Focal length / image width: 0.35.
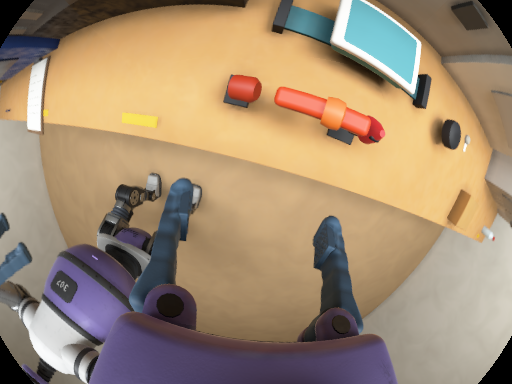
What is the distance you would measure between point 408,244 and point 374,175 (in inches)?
79.84

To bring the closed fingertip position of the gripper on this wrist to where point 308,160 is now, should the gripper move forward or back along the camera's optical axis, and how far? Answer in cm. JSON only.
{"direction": "forward", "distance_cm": 19.0}

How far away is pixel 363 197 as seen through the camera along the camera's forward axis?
1.223 meters

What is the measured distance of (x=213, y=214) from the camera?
1304mm

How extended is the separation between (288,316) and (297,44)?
8.979 ft

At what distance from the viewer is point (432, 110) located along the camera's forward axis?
25.0 cm

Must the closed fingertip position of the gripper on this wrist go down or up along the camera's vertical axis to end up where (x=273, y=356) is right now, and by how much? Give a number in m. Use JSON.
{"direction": "down", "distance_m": 0.024}

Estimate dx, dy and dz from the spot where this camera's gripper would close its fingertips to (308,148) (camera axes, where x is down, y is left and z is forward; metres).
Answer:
(-0.098, -0.097, 0.180)

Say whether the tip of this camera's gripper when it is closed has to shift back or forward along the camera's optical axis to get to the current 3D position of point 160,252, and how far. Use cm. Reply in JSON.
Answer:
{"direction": "back", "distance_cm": 7.0}

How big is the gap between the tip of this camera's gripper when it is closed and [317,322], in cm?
9.1

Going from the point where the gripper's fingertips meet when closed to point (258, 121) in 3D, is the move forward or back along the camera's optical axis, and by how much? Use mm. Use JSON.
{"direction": "forward", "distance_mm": 162}

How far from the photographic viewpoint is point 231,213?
1297mm

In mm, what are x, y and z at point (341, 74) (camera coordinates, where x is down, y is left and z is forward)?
(-217, -158, 250)

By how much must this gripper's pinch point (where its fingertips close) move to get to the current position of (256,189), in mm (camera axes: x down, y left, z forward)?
(-33, -2, 1075)

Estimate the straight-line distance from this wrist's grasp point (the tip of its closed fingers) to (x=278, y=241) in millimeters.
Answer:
1343

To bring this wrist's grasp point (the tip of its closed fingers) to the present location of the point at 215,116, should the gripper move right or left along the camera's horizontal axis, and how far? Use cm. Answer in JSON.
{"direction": "left", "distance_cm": 7.4}

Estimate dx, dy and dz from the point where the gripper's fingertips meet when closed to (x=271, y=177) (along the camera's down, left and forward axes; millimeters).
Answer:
(-113, -101, 1036)

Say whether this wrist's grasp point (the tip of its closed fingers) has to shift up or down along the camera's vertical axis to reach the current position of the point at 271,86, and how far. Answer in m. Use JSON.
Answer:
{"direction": "up", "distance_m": 0.199}

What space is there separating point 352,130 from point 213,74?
0.807 ft

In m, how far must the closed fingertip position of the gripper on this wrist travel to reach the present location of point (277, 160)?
0.210
